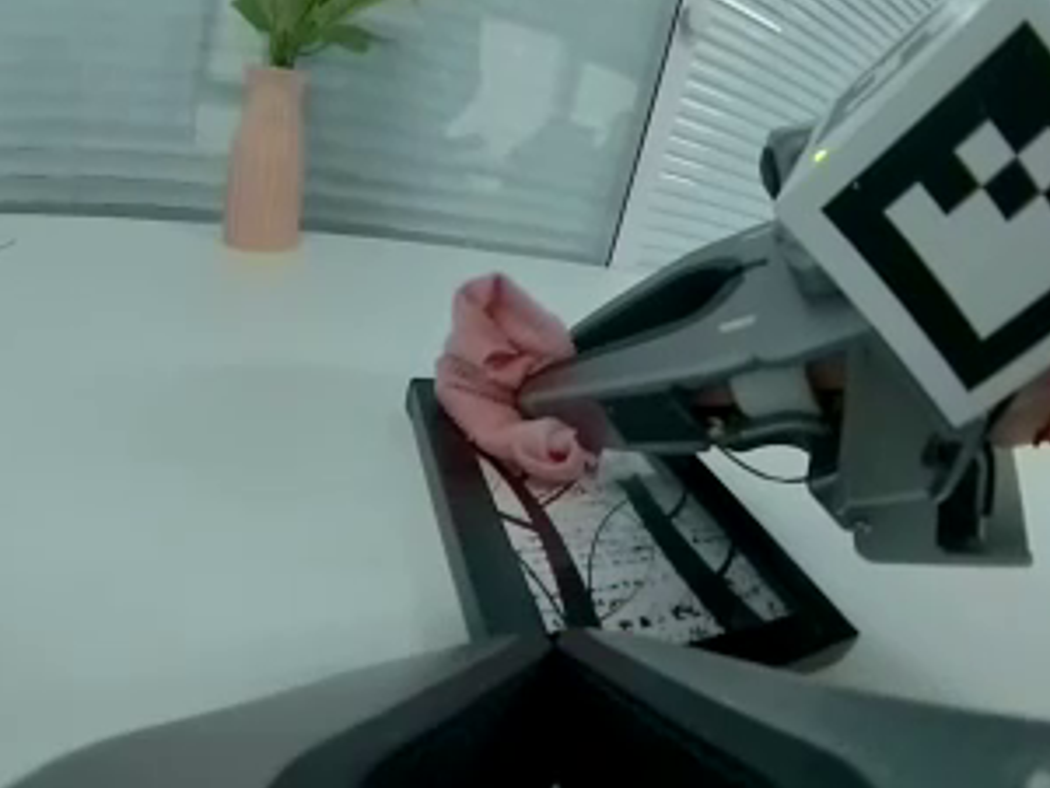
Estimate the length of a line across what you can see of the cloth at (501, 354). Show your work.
Physical span ≈ 7.0 cm
Edges: (488, 279), (523, 472)
Apparent span = √((523 - 488)² + (472 - 279)²) = 196 px
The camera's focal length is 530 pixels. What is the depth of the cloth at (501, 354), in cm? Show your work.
Distance = focal length × physical span / apparent span = 530 × 7.0 / 196 = 18.9 cm
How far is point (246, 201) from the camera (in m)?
0.332
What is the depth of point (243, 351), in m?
0.229
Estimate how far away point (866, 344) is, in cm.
11.0
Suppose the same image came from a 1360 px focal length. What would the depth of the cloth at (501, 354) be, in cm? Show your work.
Distance = focal length × physical span / apparent span = 1360 × 7.0 / 196 = 48.6 cm
